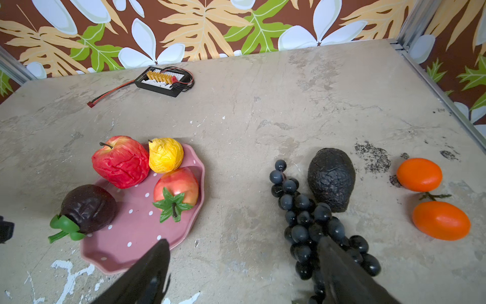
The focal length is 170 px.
- From the camera's view, can you rule out the red apple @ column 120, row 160 being to the right of the dark purple fruit @ column 358, row 243?
= yes
- Suppose the red apple is pushed on its left side, camera view. Does it slide toward the dark purple fruit @ column 358, row 243?
= yes
- Is the strip of image to the left of the pink fruit bowl @ column 114, row 247 narrower than the strip to its right?
= yes
- If the screen darkens row by row starting at the top, which of the red apple or the dark purple fruit @ column 358, row 243 goes dark first?
= the red apple
- If each object's y is its pixel distance from the top edge of the image, which is farther from zero, the dark purple fruit @ column 358, row 243 or the red apple?
= the dark purple fruit
